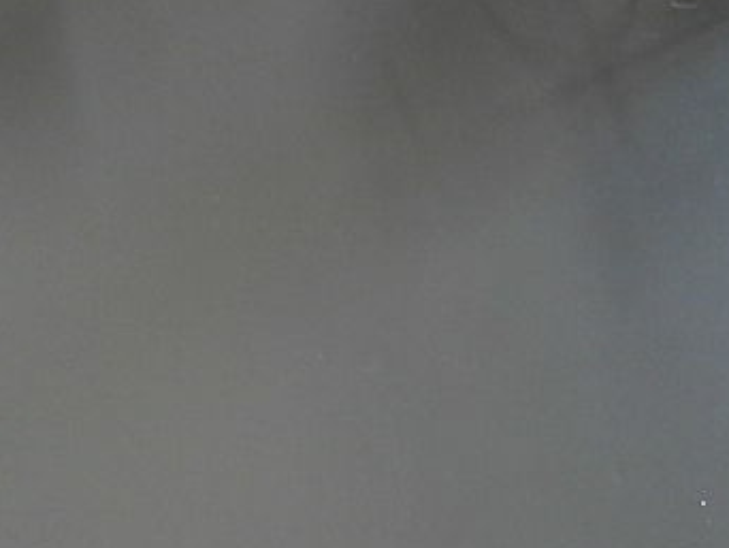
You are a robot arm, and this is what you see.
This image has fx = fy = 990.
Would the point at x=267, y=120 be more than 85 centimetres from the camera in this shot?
No.
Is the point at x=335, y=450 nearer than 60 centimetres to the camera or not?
Yes.
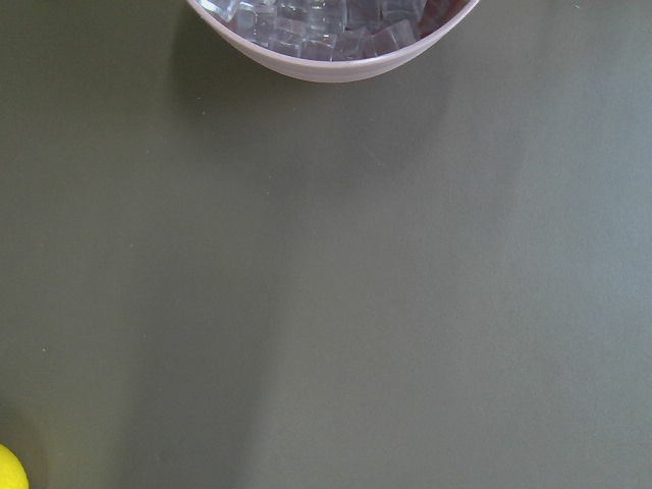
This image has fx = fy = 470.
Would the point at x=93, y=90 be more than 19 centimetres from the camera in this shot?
Yes.
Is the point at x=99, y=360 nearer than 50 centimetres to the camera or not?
Yes.
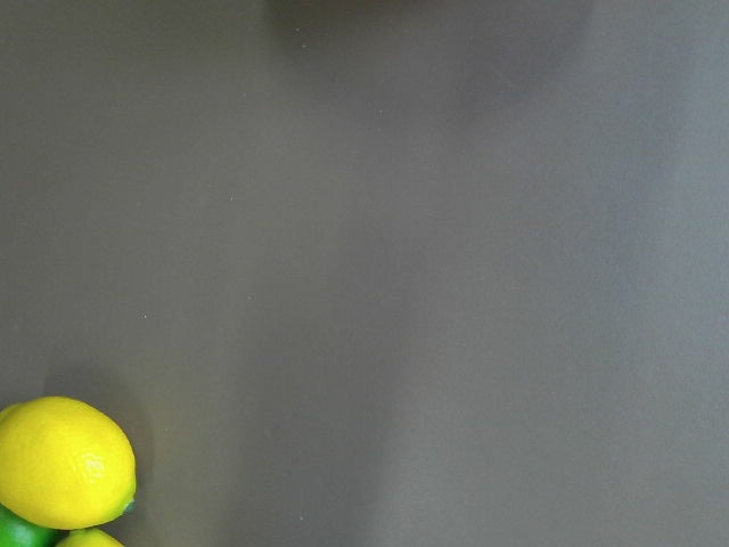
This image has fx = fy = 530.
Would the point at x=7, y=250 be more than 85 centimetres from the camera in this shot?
No.
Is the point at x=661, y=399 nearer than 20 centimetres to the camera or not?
No.
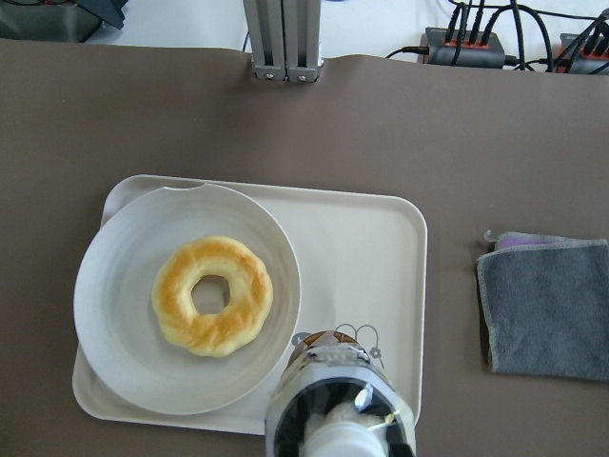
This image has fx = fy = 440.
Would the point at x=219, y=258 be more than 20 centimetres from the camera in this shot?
Yes.
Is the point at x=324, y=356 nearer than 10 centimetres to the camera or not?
No.
